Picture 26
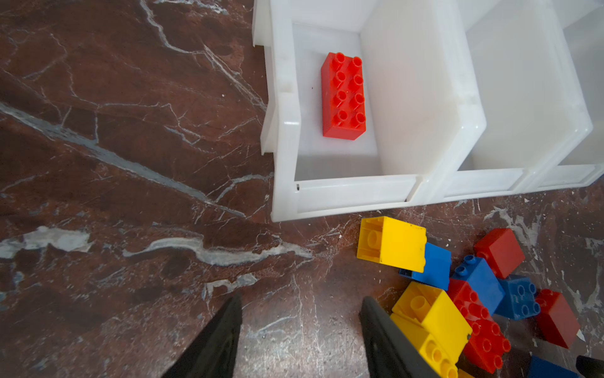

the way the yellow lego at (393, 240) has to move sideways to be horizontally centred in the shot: left.
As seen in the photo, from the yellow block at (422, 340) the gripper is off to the left.
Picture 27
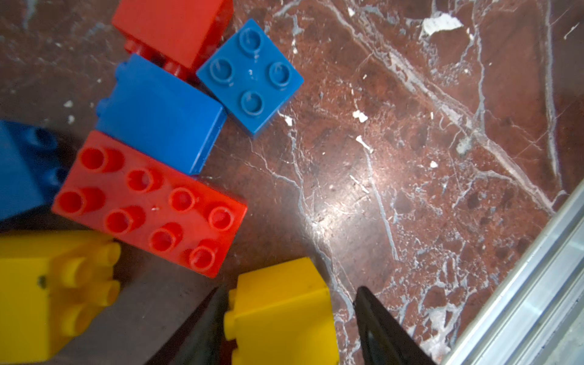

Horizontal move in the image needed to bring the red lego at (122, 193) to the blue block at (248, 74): right.
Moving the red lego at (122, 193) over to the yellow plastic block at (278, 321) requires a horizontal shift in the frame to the right.
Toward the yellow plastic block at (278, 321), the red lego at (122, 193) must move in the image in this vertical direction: down.
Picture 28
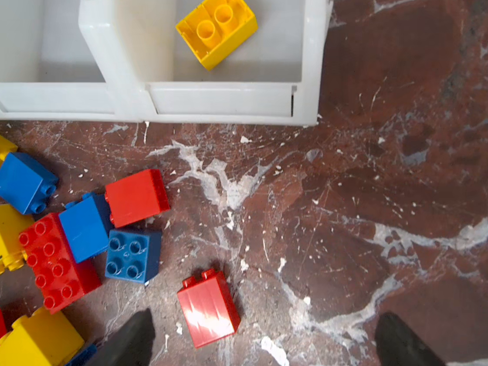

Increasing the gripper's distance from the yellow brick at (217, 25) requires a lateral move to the right.
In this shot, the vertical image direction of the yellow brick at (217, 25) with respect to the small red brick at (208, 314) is up.
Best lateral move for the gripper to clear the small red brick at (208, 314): right.
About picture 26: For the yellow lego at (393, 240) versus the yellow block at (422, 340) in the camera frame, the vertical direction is up.
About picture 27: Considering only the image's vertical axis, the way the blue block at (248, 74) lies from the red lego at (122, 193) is up.
